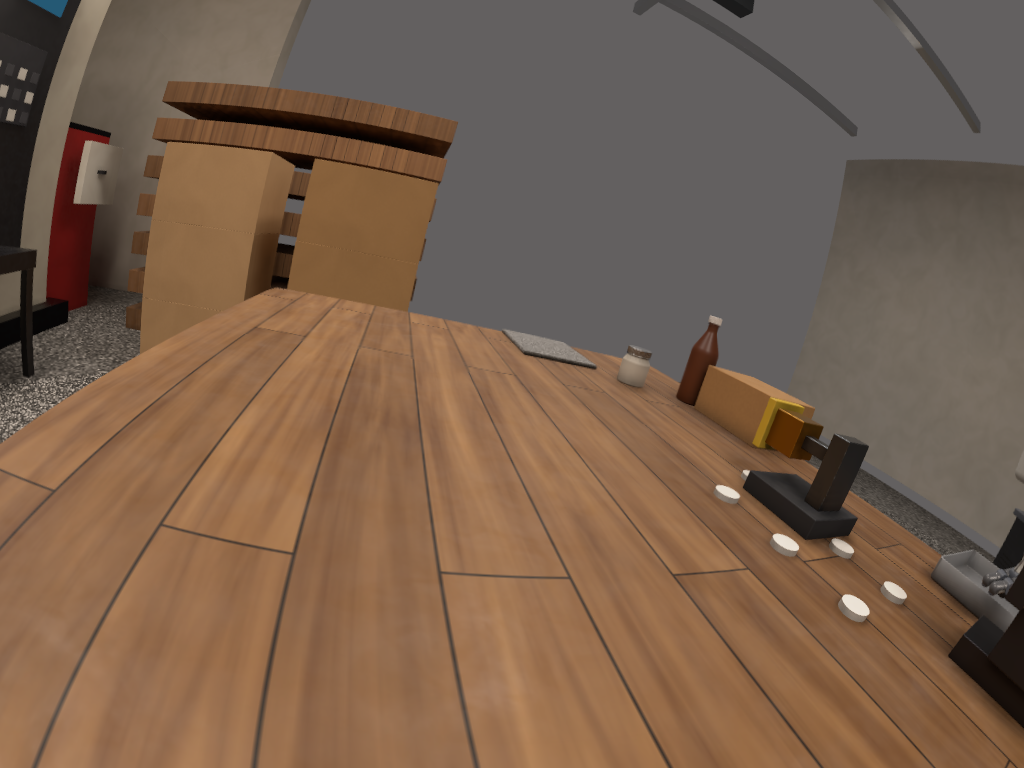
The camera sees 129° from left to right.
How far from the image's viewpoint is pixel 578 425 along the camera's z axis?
0.680 m

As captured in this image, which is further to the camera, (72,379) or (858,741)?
(72,379)

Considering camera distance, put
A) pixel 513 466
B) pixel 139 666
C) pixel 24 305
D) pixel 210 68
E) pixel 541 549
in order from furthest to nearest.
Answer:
pixel 210 68 → pixel 24 305 → pixel 513 466 → pixel 541 549 → pixel 139 666

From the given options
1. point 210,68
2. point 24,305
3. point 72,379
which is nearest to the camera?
point 24,305

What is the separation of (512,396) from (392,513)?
412 mm

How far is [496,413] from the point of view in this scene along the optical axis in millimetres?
638

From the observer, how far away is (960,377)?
3.732 meters

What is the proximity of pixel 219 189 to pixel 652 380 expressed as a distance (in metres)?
2.384

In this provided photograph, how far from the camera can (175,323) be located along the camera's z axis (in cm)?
214.3

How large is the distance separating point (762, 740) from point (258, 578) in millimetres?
322

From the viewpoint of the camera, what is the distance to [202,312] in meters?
2.172

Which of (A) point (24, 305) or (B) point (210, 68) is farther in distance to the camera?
(B) point (210, 68)

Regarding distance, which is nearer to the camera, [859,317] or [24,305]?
[24,305]

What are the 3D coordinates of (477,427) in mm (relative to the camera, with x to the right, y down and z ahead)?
(-43, 55, 569)

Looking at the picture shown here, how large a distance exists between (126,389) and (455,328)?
0.875m

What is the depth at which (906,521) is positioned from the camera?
9.968 feet

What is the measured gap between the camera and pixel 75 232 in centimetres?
244.3

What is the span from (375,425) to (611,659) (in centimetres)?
35.1

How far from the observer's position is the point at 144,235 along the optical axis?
254.4cm

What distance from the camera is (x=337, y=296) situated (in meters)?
2.349

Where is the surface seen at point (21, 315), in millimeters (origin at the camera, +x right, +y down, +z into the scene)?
(-2702, -377, 1435)

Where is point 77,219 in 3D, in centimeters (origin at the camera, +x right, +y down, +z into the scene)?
(-367.9, -139.3, 242.0)

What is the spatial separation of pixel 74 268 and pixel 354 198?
9.758ft
